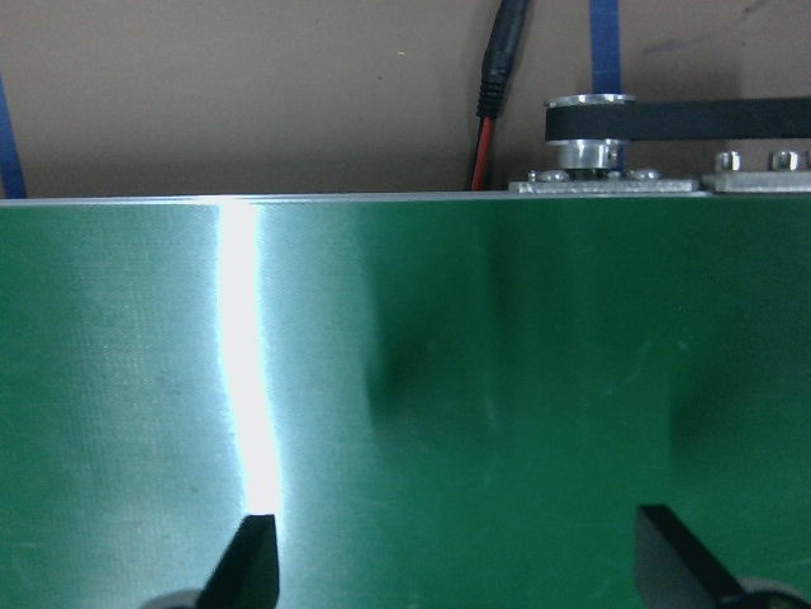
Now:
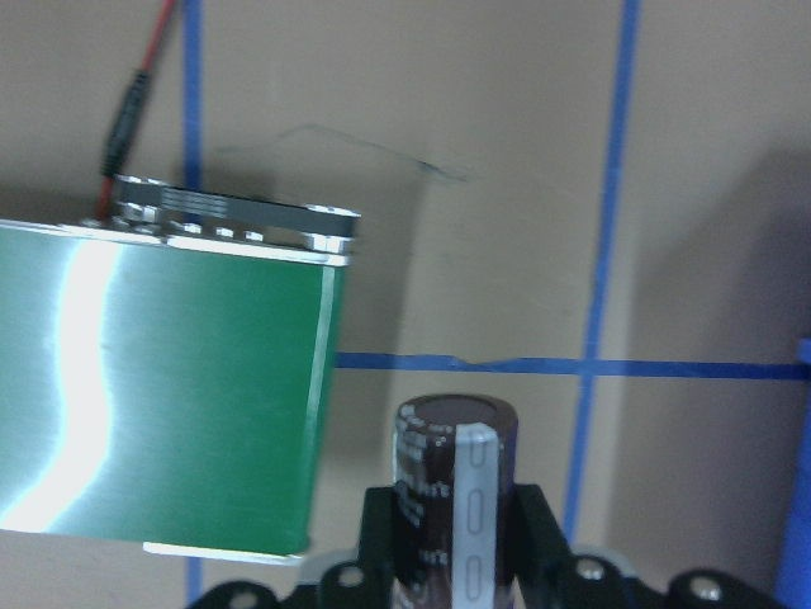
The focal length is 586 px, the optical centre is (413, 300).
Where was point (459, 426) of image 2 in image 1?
out of view
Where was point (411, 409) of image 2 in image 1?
moved
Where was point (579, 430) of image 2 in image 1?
out of view
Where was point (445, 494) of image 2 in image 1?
moved
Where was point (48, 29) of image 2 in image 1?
out of view
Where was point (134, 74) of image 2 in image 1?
out of view
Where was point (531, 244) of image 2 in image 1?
out of view
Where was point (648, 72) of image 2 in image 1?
out of view
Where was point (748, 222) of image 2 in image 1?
out of view
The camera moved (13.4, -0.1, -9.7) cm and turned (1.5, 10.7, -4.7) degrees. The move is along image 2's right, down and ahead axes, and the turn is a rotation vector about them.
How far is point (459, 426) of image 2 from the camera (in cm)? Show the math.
Same point in image 1: out of view, so can't triangulate
Estimated depth ≈ 13.6 cm
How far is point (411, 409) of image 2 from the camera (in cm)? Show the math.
Same point in image 1: it moved, so can't triangulate
Estimated depth ≈ 14.7 cm
